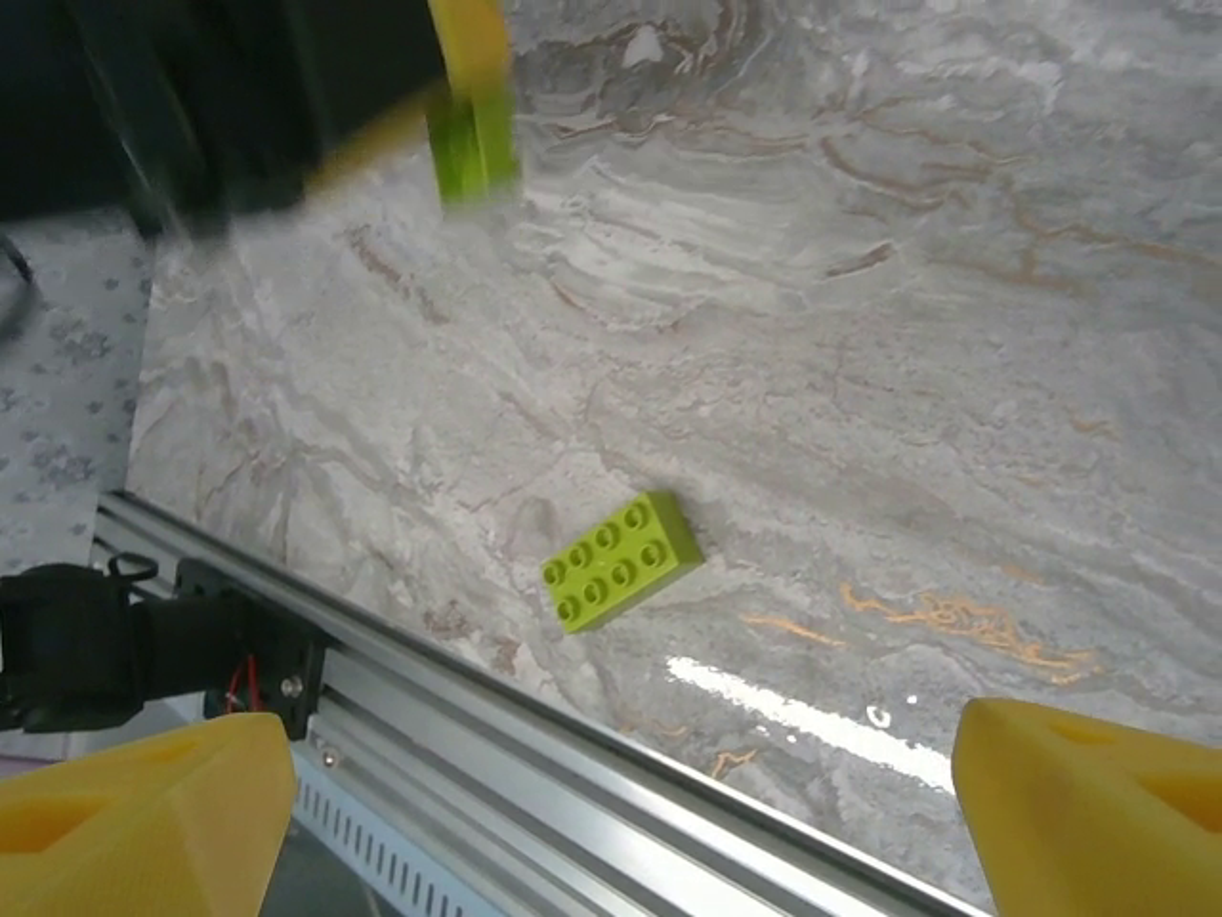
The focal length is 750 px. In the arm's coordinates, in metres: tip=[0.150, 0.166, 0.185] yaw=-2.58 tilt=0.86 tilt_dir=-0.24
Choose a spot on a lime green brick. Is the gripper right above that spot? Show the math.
Lime green brick: at (638, 549)
Where the gripper would land: (976, 627)
Error right in the image ≈ -0.111 m
Error up in the image ≈ 0.028 m
Image right, in the arm's axes = (cos(yaw), sin(yaw)) = (cos(-2.58), sin(-2.58)) = (-0.846, -0.533)
Image up, in the arm's axes = (-sin(yaw), cos(yaw)) = (0.533, -0.846)
Move = error right × image right + error up × image up = -0.111 × (-0.846, -0.533) + 0.028 × (0.533, -0.846) = (0.109, 0.035) m
Target = tip + move = (0.150, 0.166) + (0.109, 0.035) = (0.259, 0.201) m
Distance to move = √(0.109² + 0.035²) = 0.114 m
Lined up (within 0.02 m)? 0.114 ≥ 0.02, so no
